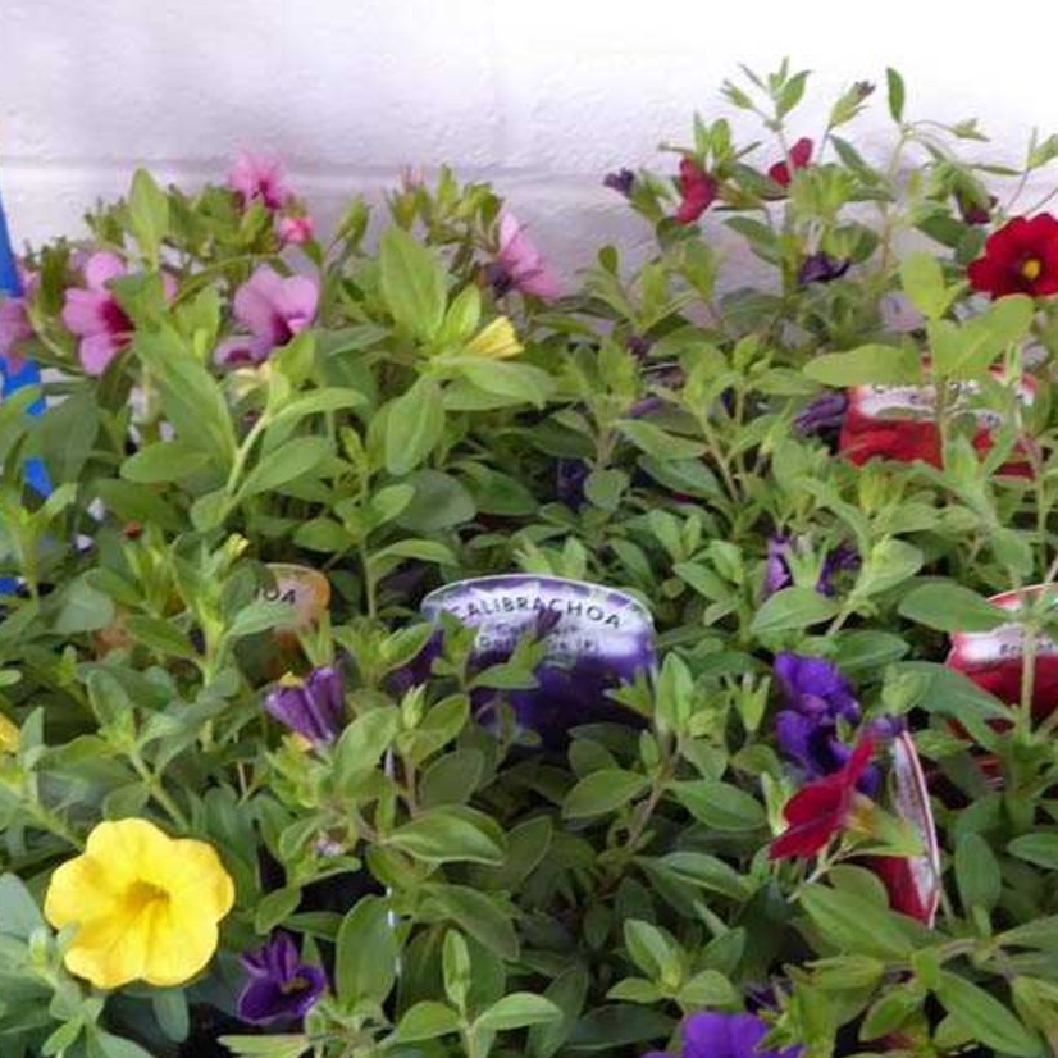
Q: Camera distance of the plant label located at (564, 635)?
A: About 66.8 cm
